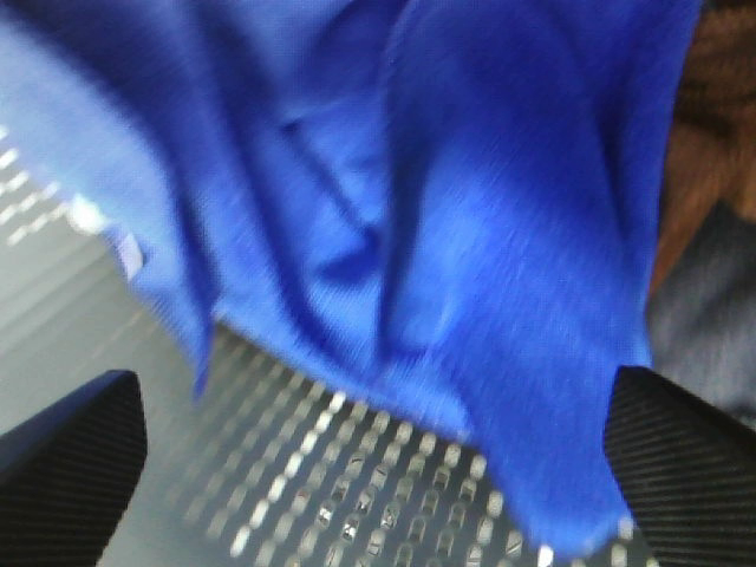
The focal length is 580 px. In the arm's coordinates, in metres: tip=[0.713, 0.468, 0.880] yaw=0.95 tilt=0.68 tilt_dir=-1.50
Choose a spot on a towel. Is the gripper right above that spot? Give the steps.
Towel: pixel (473, 236)
Spot straight below the gripper: (492, 243)
Gap right in the image ≈ -0.006 m
Gap up in the image ≈ 0.000 m
Image right, in the arm's axes = (cos(yaw), sin(yaw)) = (cos(0.95), sin(0.95)) = (0.582, 0.813)
Image up, in the arm's axes = (-sin(yaw), cos(yaw)) = (-0.813, 0.582)
Move = gap right × image right + gap up × image up = -0.006 × (0.582, 0.813) + 0.000 × (-0.813, 0.582) = (-0.003, -0.005) m
Target = tip + move = (0.713, 0.468) + (-0.003, -0.005) = (0.710, 0.463) m
Length of the move = √((-0.003)² + (-0.005)²) = 0.006 m
Lined up (within 0.02 m)? 0.006 < 0.02, so yes
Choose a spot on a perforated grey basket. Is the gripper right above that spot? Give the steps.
Perforated grey basket: pixel (356, 495)
Spot straight below the gripper: (492, 243)
Gap right in the image ≈ -0.020 m
Gap up in the image ≈ -0.109 m
Image right, in the arm's axes = (cos(yaw), sin(yaw)) = (cos(0.95), sin(0.95)) = (0.582, 0.813)
Image up, in the arm's axes = (-sin(yaw), cos(yaw)) = (-0.813, 0.582)
Move = gap right × image right + gap up × image up = -0.020 × (0.582, 0.813) + (-0.109) × (-0.813, 0.582) = (0.077, -0.080) m
Target = tip + move = (0.713, 0.468) + (0.077, -0.080) = (0.790, 0.388) m
Length of the move = √(0.077² + (-0.080)²) = 0.111 m
Lined up (within 0.02 m)? 0.111 ≥ 0.02, so no
